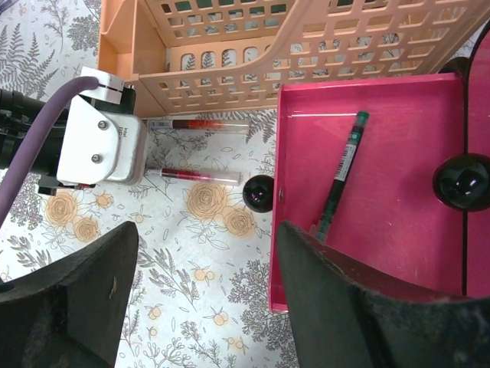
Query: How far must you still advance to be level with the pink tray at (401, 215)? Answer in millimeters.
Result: approx. 61 mm
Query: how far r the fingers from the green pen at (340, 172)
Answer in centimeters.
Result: approx. 15.2 cm
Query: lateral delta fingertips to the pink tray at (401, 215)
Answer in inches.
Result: 5.7 in right
